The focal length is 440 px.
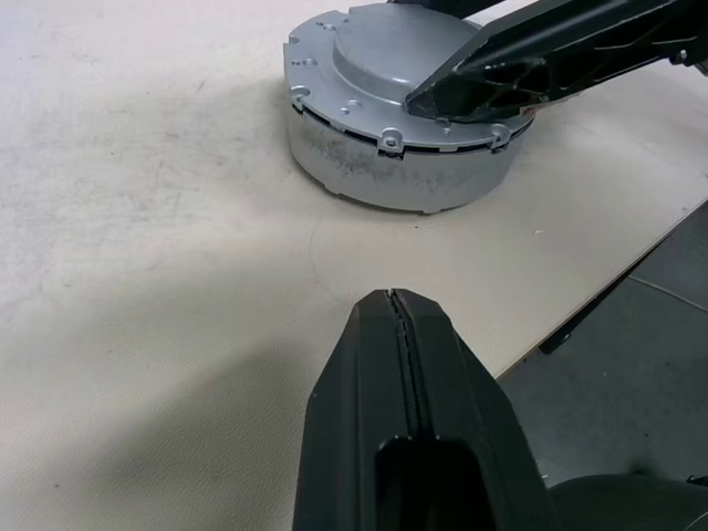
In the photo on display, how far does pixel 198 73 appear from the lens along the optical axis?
201 millimetres

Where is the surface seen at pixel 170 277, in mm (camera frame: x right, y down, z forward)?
(-57, 3, 135)

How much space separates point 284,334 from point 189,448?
3.8 cm

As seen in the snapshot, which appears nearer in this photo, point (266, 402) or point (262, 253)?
point (266, 402)

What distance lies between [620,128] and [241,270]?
0.193 m

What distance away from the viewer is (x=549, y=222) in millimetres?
165

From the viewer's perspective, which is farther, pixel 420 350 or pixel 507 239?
pixel 507 239

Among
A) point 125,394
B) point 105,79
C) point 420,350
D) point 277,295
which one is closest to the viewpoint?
point 420,350

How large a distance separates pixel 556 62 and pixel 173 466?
0.141 m

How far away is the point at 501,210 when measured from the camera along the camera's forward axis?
0.166m

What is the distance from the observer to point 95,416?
4.20 inches

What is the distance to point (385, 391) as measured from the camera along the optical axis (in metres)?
0.061

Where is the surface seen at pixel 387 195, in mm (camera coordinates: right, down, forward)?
(12, -25, 150)

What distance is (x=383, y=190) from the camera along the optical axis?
149mm

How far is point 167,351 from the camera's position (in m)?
0.119

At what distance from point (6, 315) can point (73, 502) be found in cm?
5.9

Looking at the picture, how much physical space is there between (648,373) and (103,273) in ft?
3.755

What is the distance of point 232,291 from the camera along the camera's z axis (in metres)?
0.133

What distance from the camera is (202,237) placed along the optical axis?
146mm

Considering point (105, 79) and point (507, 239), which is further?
point (105, 79)

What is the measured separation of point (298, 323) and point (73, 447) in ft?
0.205

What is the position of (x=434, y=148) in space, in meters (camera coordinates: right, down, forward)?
(0.025, -0.037, 0.135)

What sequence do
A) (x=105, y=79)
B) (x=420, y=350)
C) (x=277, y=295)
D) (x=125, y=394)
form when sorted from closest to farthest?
(x=420, y=350) < (x=125, y=394) < (x=277, y=295) < (x=105, y=79)
